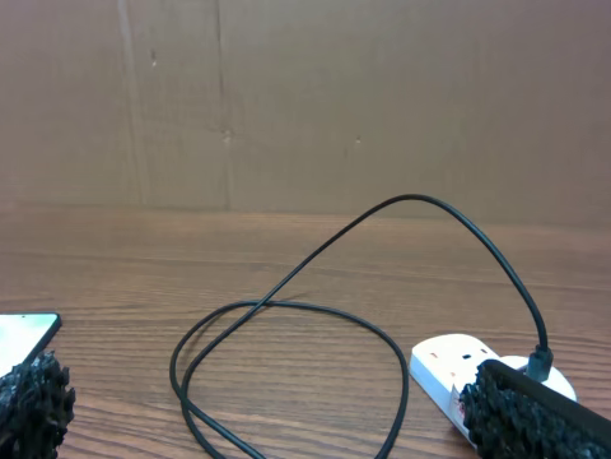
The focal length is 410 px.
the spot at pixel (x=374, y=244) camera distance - 55.1 cm.
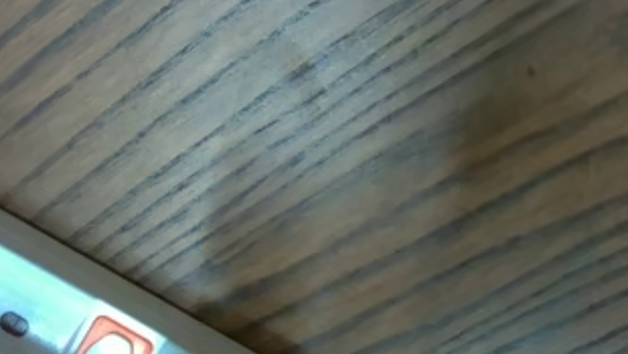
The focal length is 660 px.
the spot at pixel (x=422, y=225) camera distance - 16.2 cm.
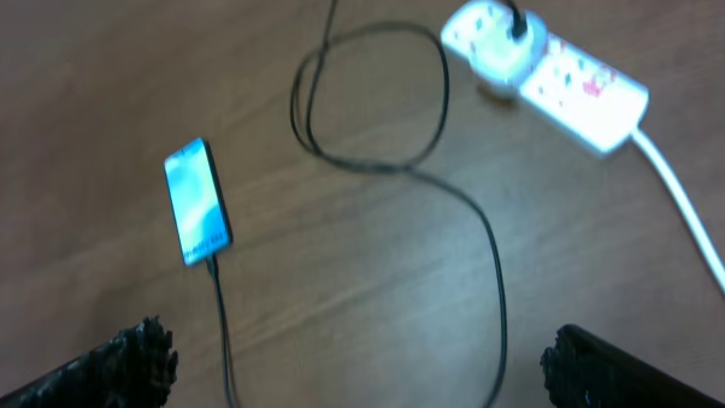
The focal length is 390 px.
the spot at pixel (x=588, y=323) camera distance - 33.1 cm.
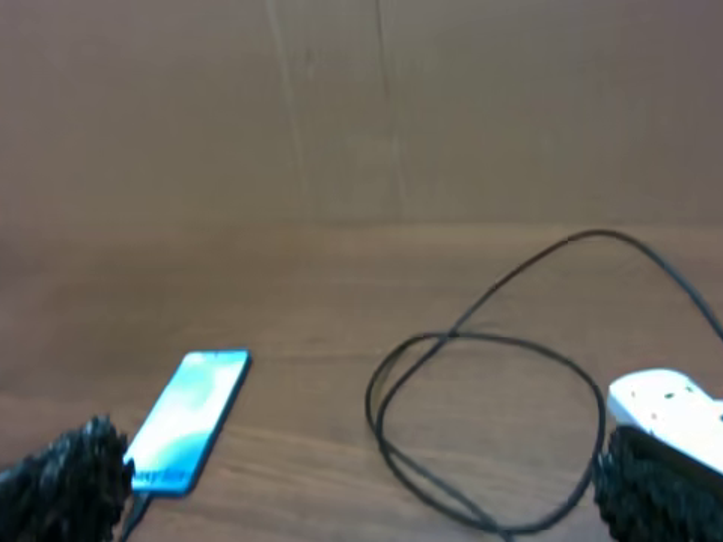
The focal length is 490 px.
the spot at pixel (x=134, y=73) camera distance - 70.4 cm.
